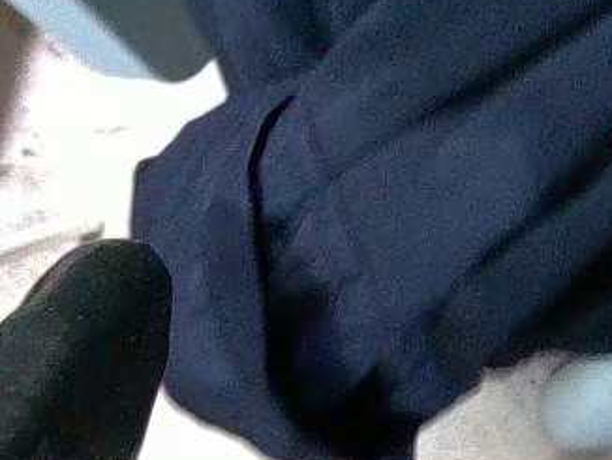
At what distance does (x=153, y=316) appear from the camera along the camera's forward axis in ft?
0.303

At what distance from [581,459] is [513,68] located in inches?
23.51

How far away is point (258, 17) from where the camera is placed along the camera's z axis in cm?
14.7

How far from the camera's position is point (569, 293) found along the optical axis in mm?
102

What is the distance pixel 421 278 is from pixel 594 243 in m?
0.023

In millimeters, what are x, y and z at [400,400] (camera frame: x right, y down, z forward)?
(14, 26, 115)

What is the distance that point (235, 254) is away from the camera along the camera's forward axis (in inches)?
4.69

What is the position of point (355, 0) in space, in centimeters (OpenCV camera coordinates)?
(0.8, -3.6, 12.2)

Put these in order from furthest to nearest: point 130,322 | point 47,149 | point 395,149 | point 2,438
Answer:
1. point 47,149
2. point 395,149
3. point 130,322
4. point 2,438

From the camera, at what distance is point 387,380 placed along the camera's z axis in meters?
0.113

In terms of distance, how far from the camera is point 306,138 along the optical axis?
0.376 ft

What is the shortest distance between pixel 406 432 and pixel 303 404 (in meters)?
0.018

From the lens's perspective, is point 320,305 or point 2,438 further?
point 320,305

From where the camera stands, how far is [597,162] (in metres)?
0.095

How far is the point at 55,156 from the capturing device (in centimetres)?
75.0

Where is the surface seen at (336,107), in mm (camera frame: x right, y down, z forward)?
(5, -18, 110)

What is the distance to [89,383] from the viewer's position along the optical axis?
7.3cm

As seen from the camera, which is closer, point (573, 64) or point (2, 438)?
point (2, 438)

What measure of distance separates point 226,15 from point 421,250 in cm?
7.5

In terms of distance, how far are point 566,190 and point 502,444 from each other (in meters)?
0.575

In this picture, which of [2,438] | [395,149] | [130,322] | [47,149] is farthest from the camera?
[47,149]
